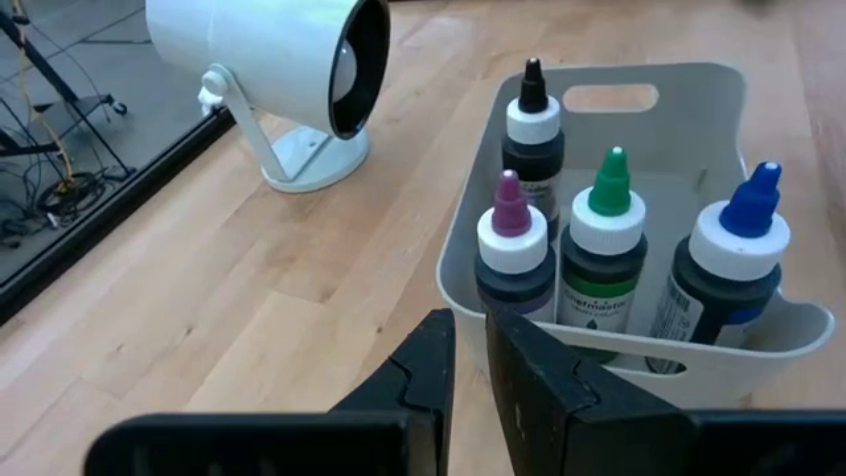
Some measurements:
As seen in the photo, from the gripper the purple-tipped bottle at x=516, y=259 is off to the right.
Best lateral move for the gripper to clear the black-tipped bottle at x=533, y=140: left.
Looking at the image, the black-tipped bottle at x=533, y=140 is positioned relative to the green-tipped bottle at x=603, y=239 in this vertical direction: up.
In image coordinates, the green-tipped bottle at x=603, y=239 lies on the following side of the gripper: right.
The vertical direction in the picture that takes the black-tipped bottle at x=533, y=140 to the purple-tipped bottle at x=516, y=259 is down.
